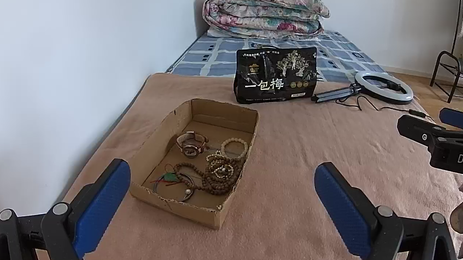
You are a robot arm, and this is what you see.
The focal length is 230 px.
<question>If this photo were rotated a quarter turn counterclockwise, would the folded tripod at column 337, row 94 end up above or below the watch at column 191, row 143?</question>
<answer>Above</answer>
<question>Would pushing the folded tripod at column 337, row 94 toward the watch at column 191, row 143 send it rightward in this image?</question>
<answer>No</answer>
